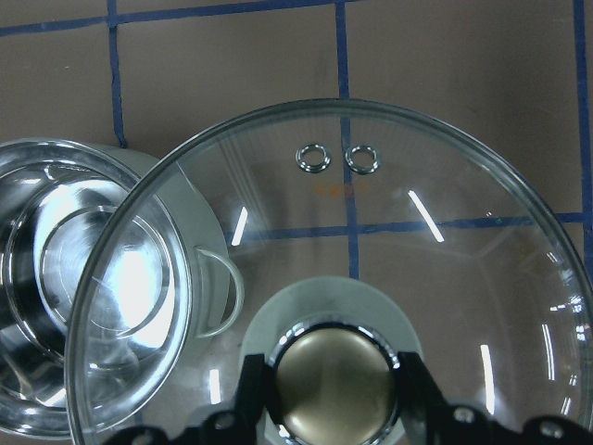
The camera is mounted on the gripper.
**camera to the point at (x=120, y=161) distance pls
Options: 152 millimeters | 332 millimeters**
332 millimeters

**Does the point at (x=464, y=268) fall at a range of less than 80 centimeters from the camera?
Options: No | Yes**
Yes

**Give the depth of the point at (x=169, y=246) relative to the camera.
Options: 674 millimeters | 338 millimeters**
338 millimeters

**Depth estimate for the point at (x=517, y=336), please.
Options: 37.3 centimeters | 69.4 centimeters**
37.3 centimeters

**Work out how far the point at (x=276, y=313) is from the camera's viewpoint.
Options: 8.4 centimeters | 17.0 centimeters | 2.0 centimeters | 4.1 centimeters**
17.0 centimeters

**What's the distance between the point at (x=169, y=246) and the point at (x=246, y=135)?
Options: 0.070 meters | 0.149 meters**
0.149 meters

